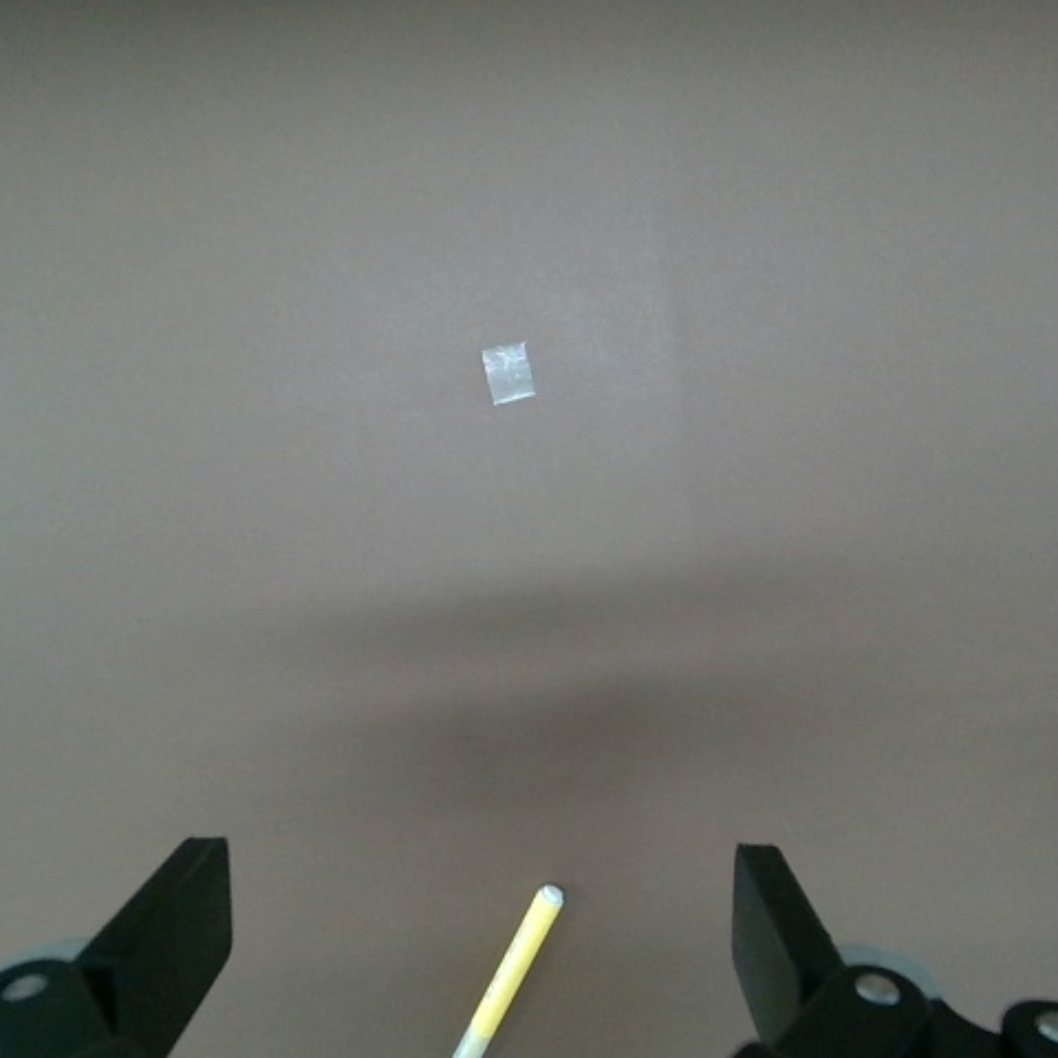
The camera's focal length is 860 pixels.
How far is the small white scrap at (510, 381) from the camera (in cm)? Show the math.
True span ~ 3.2 cm
Edges: (501, 344), (516, 402)
Span in the image = sqrt((516 - 501)**2 + (402 - 344)**2) = 60 px
Depth = focal length * true span / span in the image = 860 * 3.2 / 60 = 45.9 cm
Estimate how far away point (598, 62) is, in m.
0.449
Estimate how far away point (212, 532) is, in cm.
48.0
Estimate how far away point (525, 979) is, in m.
0.506
